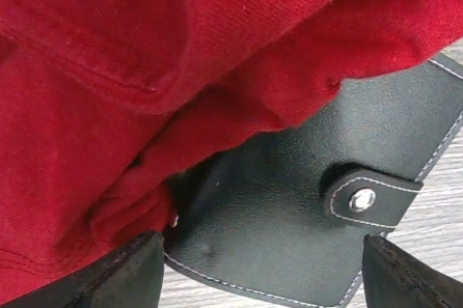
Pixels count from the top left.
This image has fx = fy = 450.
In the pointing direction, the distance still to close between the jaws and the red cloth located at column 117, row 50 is 0.8 centimeters.
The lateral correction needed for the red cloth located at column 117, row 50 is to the left.
